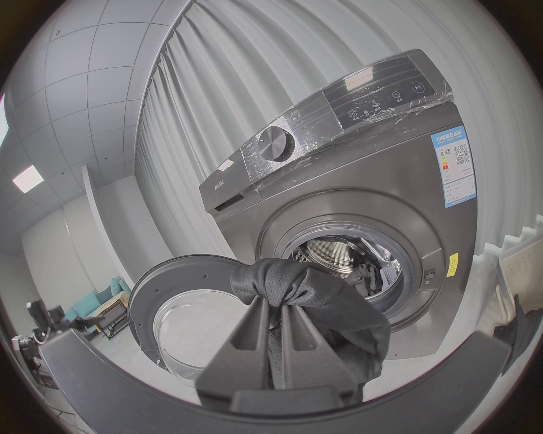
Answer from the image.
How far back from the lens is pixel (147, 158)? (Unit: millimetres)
2066 mm
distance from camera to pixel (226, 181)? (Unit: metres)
0.341 m
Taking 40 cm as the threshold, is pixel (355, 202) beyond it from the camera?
Nope
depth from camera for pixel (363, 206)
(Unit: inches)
8.7 in
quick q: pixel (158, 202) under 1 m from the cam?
Nope
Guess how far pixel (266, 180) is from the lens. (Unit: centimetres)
28.1 cm
